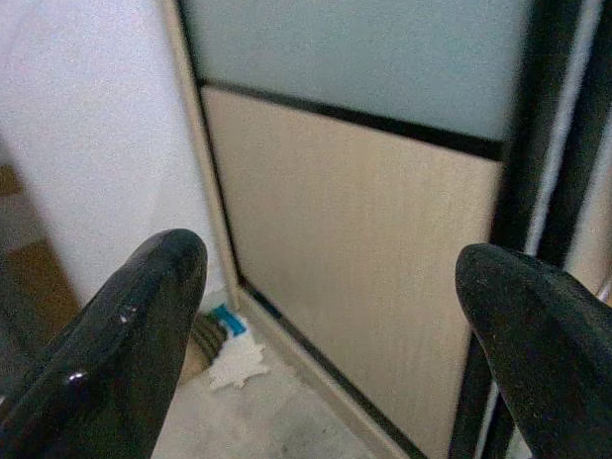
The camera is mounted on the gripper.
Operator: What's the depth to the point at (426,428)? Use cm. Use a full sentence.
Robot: The z-distance from the camera to the point at (426,428) is 70.2 centimetres.
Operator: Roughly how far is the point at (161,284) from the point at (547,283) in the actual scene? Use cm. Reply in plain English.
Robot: Straight-line distance, the point at (161,284) to the point at (547,283): 6.9 centimetres.
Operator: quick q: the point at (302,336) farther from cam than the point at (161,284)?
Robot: Yes.
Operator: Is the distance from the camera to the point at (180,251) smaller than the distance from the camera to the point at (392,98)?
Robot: Yes.
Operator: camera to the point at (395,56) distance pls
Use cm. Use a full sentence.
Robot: From where the picture was taken, the point at (395,56) is about 46.9 centimetres away.
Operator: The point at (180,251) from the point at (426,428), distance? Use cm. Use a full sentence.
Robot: The direct distance between the point at (180,251) and the point at (426,428) works out to 74.6 centimetres.
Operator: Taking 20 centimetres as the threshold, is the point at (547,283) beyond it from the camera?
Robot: No.
